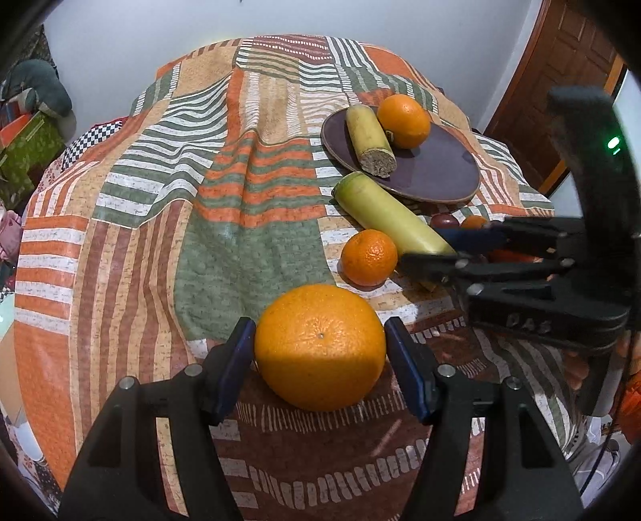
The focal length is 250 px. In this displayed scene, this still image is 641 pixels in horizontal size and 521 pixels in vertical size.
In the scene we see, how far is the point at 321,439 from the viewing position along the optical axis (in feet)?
0.32

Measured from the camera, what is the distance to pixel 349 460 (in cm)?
9.3

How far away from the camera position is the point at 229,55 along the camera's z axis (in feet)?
0.97

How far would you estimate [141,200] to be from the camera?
0.573 ft

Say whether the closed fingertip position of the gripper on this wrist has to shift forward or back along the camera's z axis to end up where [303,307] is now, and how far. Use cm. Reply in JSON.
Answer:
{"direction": "back", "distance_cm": 2.4}

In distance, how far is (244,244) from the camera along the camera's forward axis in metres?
0.18

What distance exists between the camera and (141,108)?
29.0 centimetres

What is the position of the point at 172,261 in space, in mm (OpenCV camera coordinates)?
(-88, 2, 127)

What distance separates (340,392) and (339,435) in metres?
0.04

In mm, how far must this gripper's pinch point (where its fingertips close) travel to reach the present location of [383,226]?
84

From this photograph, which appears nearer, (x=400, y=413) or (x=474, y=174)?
(x=400, y=413)

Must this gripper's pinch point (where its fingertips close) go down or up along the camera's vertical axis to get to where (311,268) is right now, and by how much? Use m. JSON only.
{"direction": "up", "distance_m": 0.028}

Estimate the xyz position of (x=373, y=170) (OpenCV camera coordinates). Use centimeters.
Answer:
(5.0, -8.4, 22.1)

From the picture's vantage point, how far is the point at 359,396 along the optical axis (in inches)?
3.77

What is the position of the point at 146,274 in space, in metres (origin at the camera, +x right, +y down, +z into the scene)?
(-0.121, 0.011, 0.139)

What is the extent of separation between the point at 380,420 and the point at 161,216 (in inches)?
7.69

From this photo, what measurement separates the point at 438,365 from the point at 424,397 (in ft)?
0.06

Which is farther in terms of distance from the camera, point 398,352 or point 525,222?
point 525,222

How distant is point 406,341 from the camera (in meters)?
0.09

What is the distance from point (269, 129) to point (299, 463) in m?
0.31

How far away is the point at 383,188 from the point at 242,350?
0.567 feet

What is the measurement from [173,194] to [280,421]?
16.9 cm

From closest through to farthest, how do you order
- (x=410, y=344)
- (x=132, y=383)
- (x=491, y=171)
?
(x=132, y=383) < (x=410, y=344) < (x=491, y=171)

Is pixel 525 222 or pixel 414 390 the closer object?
pixel 414 390

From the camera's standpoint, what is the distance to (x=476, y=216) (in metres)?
0.18

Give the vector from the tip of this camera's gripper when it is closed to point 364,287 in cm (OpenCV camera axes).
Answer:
(2.9, -1.5, 3.0)

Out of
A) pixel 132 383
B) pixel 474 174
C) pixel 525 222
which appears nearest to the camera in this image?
pixel 132 383
